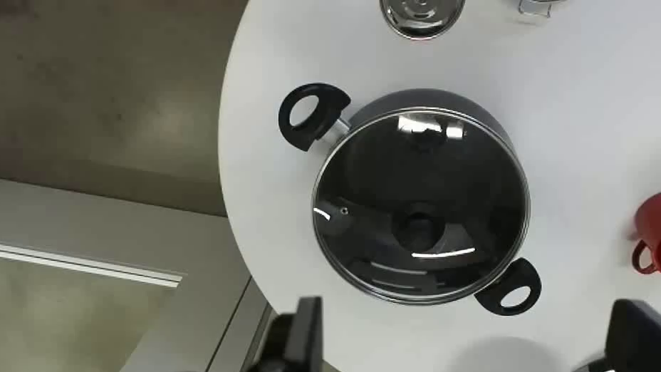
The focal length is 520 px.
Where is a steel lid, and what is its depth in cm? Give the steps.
Pixel: (419, 189)
Edge pixels: (313, 205), (528, 205)
Size in the image = 528 − 313 = 215 px
Actual size ≈ 24.9 cm
Distance = focal length × actual size / size in the image = 520 × 24.9 / 215 = 60.2 cm
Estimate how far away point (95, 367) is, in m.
1.212
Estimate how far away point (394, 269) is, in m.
0.663
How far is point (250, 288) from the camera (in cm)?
136.4
